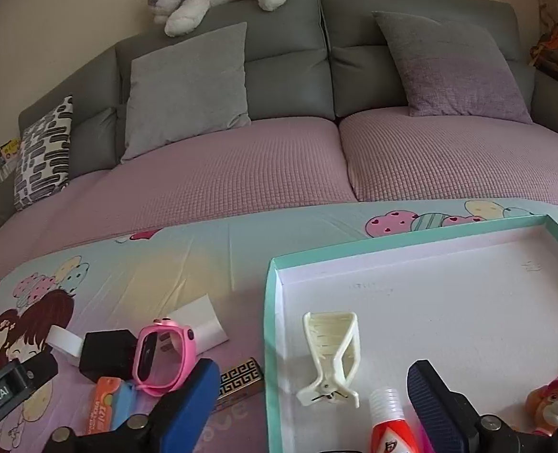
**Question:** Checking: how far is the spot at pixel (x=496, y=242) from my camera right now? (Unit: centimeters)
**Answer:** 22.9 centimeters

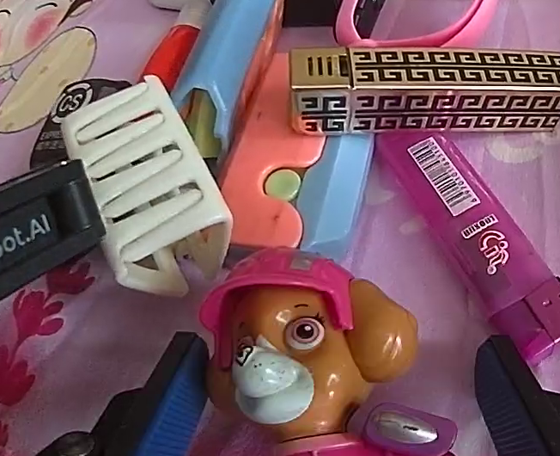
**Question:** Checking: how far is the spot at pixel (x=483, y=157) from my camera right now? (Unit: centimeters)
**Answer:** 14.5 centimeters

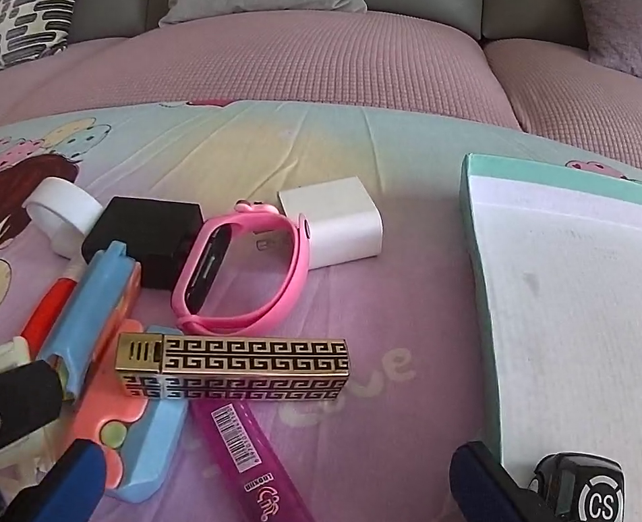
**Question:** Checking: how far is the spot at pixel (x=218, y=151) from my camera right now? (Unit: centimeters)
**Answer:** 27.6 centimeters

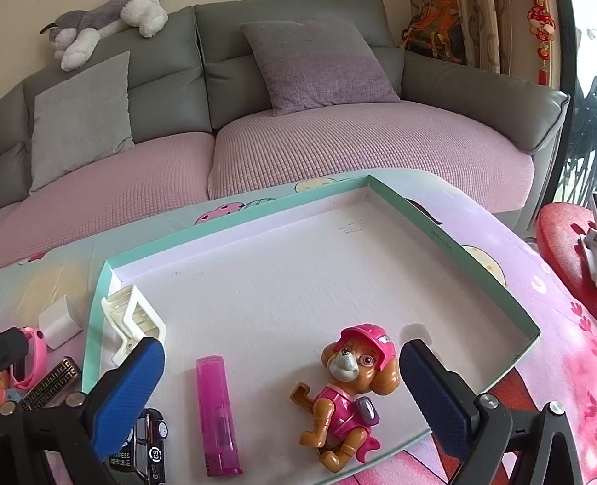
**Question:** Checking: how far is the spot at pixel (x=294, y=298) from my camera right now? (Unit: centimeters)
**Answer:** 21.4 centimeters

